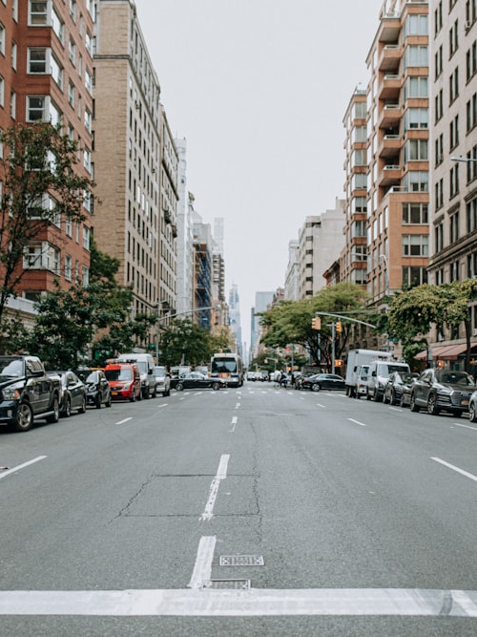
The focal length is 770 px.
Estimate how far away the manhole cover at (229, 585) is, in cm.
566.0
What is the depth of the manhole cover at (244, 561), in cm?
636.7
